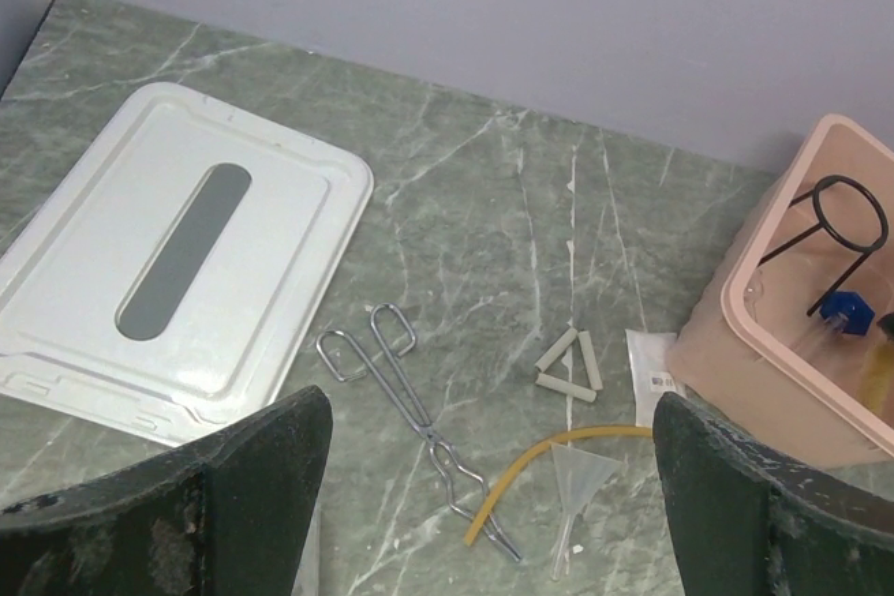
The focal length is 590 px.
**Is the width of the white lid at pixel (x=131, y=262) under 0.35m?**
yes

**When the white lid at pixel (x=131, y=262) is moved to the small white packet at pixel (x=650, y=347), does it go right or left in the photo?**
right

